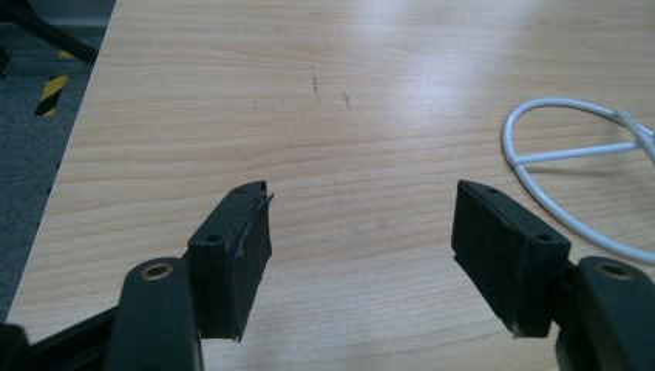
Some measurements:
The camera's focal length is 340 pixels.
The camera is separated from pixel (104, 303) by 14 centimeters.
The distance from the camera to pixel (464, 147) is 22 centimeters.
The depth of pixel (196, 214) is 17 centimeters.
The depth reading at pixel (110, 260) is 15 centimeters.
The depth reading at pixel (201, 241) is 7 centimeters.
